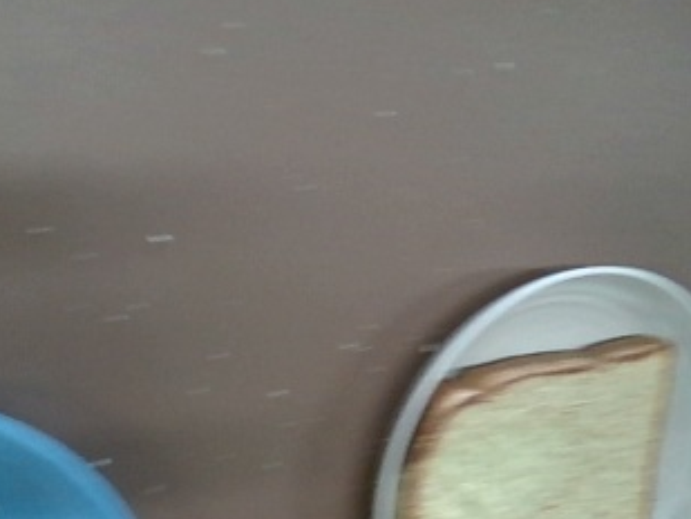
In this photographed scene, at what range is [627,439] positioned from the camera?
1.411 ft

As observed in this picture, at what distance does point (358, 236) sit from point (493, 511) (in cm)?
14.1

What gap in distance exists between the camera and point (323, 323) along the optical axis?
358mm

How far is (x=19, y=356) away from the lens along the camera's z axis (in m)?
0.302

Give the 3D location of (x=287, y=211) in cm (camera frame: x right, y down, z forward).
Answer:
(-2.3, -1.8, 34.2)

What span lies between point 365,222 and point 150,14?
116mm

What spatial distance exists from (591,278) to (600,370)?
4.6 centimetres

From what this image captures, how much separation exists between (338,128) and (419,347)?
102 millimetres

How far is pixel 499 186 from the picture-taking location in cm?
38.6

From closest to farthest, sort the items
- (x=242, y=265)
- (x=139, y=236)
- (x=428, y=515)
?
1. (x=139, y=236)
2. (x=242, y=265)
3. (x=428, y=515)

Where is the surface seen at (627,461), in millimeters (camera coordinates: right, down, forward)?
(136, 99, 432)

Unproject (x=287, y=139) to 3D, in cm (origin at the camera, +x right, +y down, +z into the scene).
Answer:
(-2.3, -4.5, 33.7)

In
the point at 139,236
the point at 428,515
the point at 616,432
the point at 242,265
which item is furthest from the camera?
the point at 616,432

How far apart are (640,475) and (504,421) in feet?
0.329

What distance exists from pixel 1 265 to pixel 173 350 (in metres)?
0.073

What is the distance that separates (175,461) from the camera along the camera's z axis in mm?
337

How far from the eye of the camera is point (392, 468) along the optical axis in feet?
1.192

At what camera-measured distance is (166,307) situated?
1.067 ft

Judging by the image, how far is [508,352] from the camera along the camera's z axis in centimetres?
39.6

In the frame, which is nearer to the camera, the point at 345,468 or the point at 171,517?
the point at 171,517

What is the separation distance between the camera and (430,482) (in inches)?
14.39

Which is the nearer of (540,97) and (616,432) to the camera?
(540,97)

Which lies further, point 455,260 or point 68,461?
point 455,260
